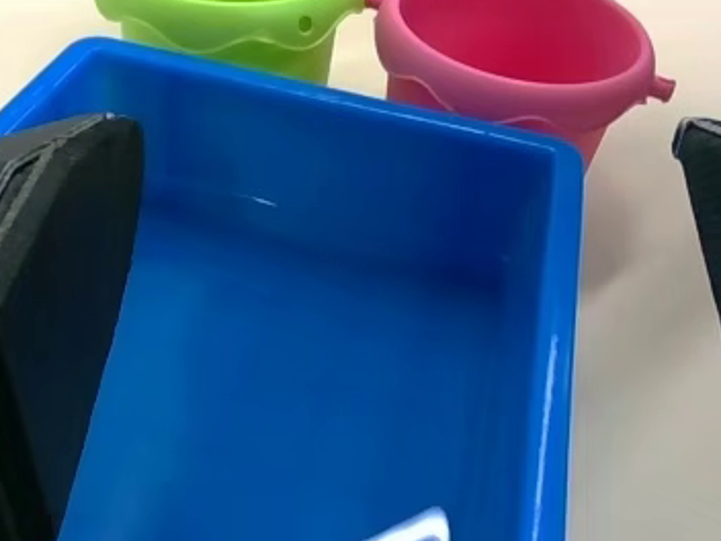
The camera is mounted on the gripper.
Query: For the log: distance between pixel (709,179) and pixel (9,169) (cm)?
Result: 7.2
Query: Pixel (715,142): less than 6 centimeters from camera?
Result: no
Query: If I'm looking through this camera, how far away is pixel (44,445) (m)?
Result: 0.068
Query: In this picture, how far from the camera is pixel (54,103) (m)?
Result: 0.255
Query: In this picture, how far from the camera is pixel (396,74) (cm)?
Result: 28.1
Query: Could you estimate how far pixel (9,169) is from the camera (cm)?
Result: 6.9
